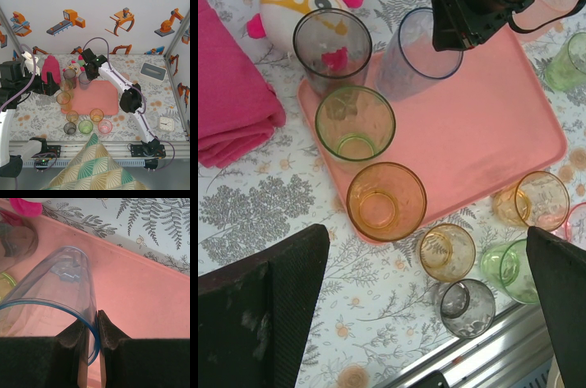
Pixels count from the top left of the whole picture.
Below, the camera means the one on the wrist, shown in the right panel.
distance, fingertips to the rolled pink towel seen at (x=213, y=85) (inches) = 14.6
